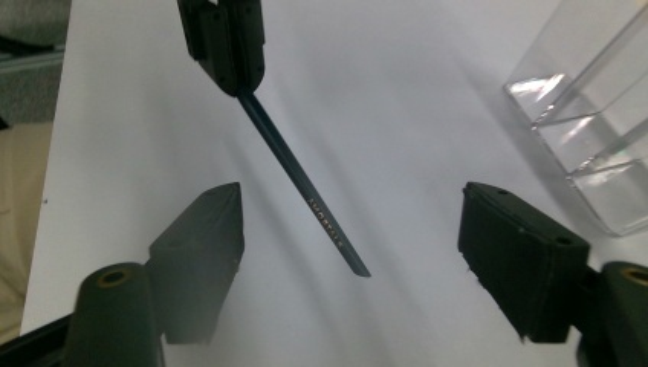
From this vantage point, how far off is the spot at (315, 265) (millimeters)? about 176 millimeters
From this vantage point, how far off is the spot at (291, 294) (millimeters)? about 168 millimeters
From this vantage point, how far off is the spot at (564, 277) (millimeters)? about 66 millimeters
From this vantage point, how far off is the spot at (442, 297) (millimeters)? about 171 millimeters
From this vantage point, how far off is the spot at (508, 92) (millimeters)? about 244 millimeters
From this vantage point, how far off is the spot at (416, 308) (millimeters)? about 168 millimeters
